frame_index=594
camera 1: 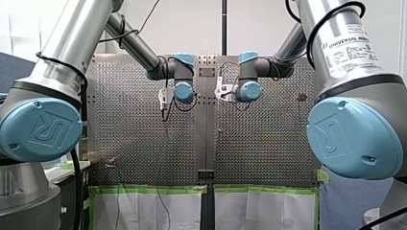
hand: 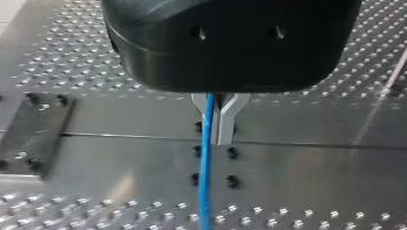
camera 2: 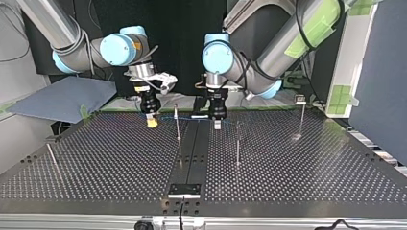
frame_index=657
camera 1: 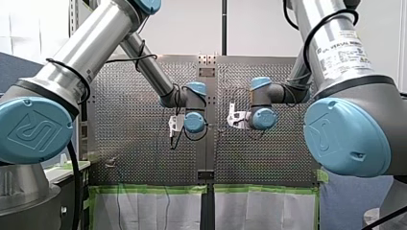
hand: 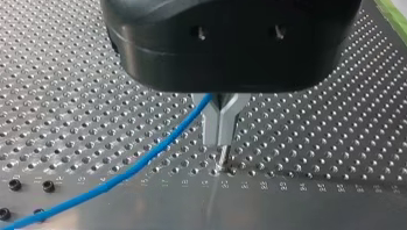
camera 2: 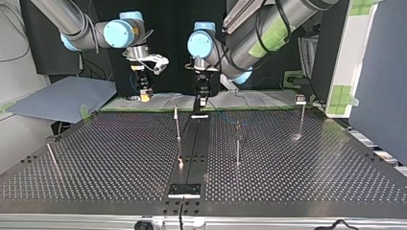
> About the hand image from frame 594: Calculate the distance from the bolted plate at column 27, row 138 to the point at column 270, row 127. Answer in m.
0.226 metres
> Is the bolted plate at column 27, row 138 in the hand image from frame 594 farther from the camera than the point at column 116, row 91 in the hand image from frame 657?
no
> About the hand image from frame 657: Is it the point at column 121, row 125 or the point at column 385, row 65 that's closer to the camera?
the point at column 121, row 125
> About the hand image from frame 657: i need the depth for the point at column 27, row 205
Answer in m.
0.308 metres
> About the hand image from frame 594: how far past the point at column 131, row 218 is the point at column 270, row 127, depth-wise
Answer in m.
0.072 metres
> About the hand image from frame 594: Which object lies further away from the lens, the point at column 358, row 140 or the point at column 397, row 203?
the point at column 358, row 140
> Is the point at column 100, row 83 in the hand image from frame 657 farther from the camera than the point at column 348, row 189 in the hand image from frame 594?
yes
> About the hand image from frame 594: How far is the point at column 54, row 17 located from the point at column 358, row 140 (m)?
0.396 metres
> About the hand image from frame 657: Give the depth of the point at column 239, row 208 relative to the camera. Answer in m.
0.334 metres
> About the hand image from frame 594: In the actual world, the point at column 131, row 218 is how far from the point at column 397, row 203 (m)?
0.213 metres
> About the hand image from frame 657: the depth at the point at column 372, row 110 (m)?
0.468 metres
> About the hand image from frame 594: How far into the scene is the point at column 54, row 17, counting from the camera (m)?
0.466 metres
